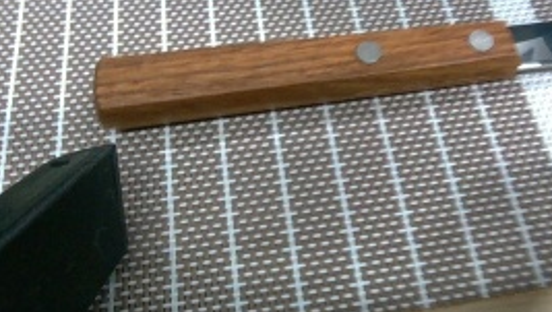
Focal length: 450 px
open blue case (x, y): not in this picture
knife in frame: yes
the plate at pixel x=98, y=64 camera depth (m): not in this picture
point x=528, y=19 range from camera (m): 0.116
